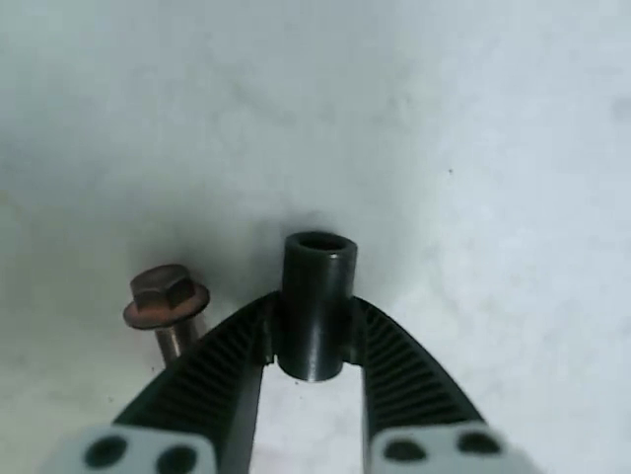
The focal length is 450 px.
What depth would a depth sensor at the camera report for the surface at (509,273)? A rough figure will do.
13 cm

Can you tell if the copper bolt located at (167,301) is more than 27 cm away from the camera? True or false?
false

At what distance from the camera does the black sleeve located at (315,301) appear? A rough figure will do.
11 cm

